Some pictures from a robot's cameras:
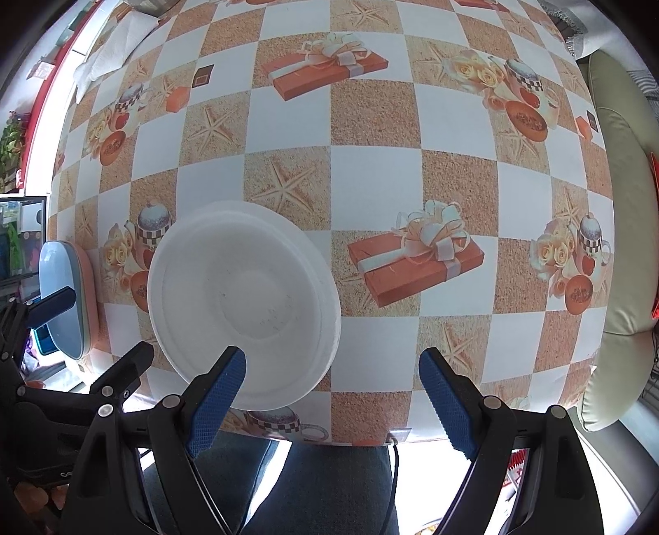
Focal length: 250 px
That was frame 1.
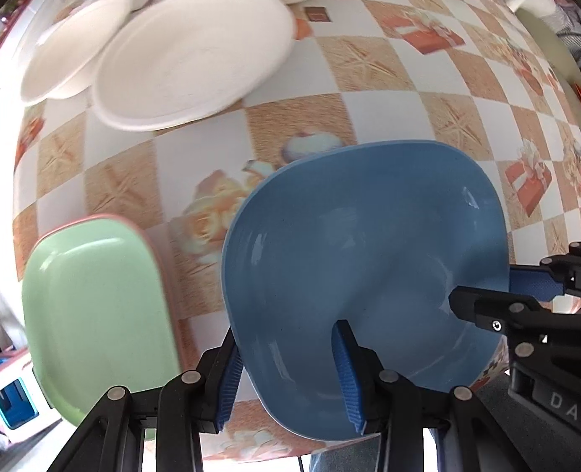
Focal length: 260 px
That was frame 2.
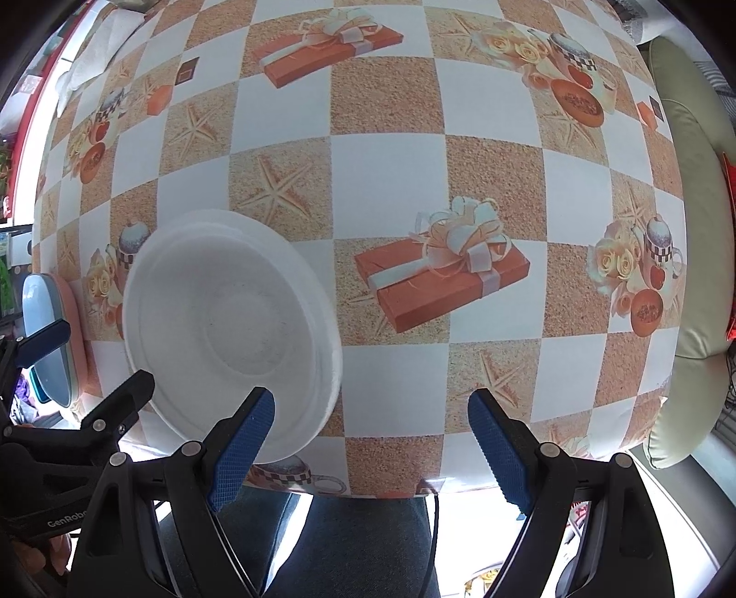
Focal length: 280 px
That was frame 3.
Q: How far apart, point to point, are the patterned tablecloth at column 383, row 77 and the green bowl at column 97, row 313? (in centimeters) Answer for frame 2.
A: 30.1
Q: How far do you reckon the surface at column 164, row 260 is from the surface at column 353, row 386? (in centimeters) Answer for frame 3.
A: 15.5
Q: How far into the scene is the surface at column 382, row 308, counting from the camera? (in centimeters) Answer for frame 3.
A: 18.4
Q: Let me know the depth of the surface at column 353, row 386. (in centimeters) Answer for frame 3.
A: 19.7
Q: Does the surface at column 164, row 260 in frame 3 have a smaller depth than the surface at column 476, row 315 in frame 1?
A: Yes
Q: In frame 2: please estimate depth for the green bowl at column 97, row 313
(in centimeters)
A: 15.8
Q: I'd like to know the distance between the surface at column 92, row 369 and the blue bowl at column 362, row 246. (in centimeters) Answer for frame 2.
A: 23.6
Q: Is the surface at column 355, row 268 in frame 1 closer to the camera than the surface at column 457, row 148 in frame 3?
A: No
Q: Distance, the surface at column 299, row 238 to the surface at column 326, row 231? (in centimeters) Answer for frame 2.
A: 1.5
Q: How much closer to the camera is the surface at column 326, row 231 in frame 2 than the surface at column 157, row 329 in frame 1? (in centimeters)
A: 3.6
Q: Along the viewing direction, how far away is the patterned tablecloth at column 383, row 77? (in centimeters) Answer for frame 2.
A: 18.0
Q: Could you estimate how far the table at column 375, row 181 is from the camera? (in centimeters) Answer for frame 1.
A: 19.1
